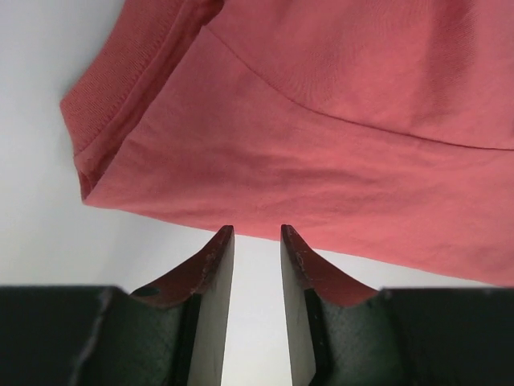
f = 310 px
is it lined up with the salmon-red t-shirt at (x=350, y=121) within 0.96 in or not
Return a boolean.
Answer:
False
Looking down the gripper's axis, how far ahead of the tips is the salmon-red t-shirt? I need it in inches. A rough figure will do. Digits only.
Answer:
2
